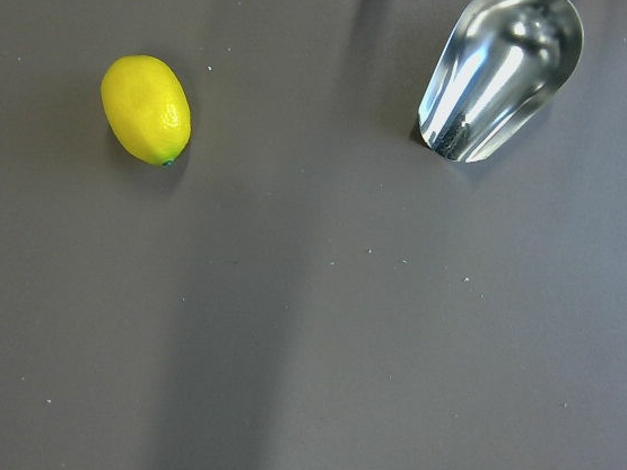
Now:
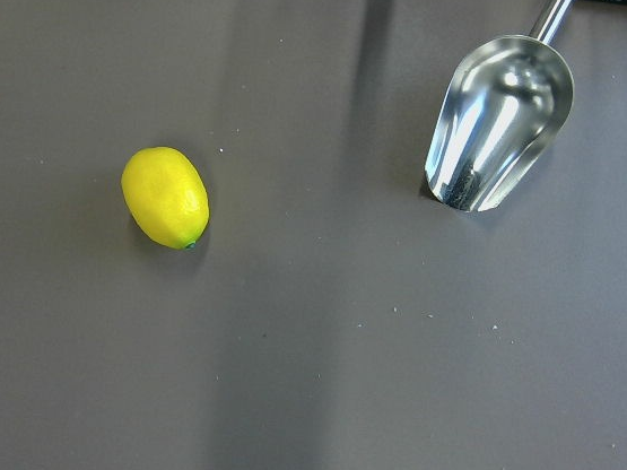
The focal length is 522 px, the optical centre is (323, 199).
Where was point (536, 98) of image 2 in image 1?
[542, 52]
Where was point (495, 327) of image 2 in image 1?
[467, 279]
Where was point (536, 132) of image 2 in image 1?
[536, 88]
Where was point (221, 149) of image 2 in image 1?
[210, 68]
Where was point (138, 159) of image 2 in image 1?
[120, 66]
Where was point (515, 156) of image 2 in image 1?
[511, 110]
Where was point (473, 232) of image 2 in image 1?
[459, 182]
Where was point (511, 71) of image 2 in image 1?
[520, 20]
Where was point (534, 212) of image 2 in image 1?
[523, 170]
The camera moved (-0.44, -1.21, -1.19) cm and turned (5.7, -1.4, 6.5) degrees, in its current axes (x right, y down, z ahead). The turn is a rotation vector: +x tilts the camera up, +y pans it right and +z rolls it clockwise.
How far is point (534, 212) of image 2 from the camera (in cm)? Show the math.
In image 1: (523, 170)
Lens distortion: small
Corrected for the turn = (523, 170) rotated by (-5.7, 1.4, -6.5) degrees = (536, 198)
Parallax in y = 198 - 212 = -14 px
Pixels from centre = 198 - 199 = -1 px
Depth = (focal length * move down - pixels from centre * move ahead) / parallax = (522 * (-1.21) - (-1) * (-1.19)) / (-14) = (-631.62 - 1.19) / (-14) = -632.81 / (-14) = 45.2 cm
